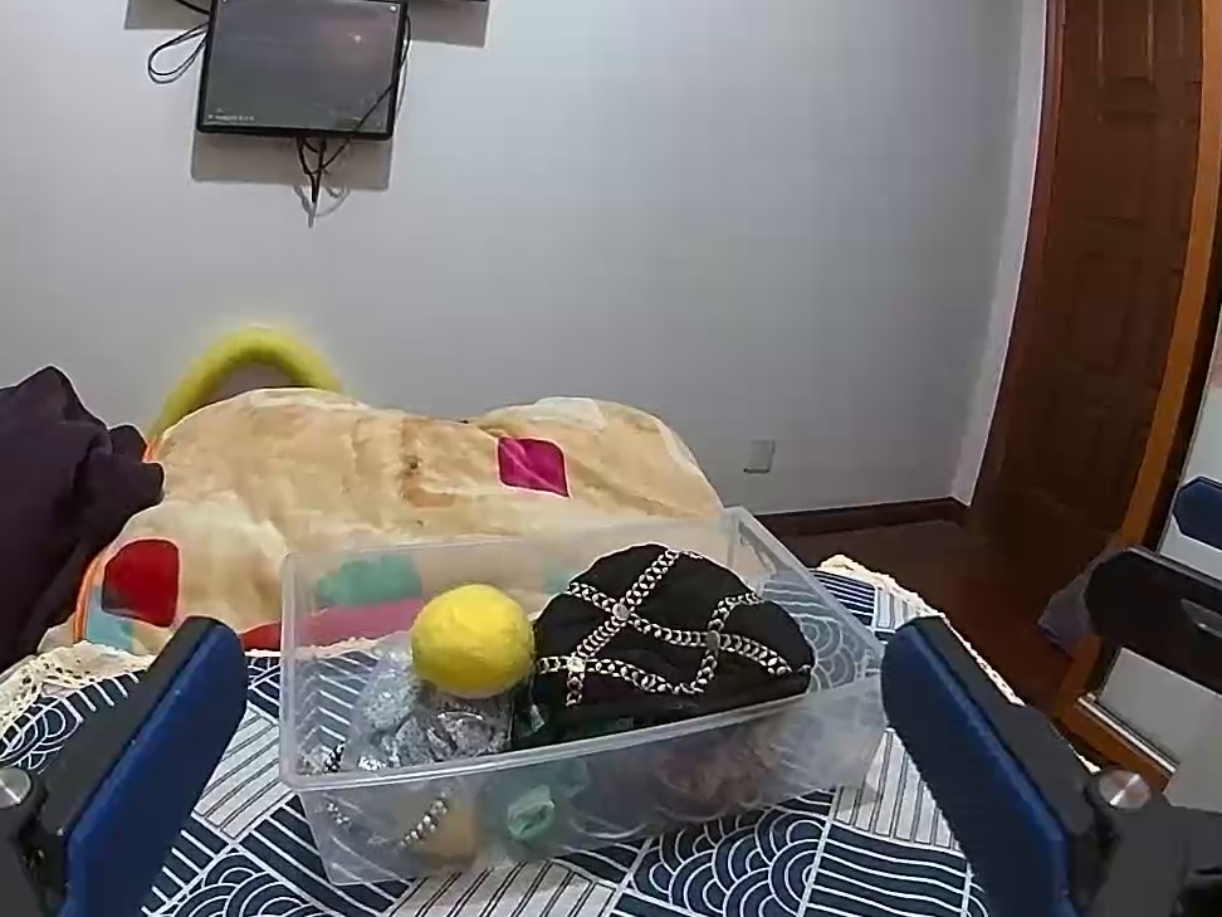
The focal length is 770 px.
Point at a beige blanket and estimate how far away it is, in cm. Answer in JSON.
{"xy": [275, 469], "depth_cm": 80.9}
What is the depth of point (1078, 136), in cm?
187.6
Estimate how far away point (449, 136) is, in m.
1.564
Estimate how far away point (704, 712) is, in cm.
28.3
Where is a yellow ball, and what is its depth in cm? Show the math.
Pixel: (472, 634)
Edges: (411, 640), (533, 640)
Size in the image = 533 - 411 = 122 px
Physical size ≈ 4.8 cm
Distance = focal length · physical size / size in the image = 770 · 4.8 / 122 = 30.3 cm
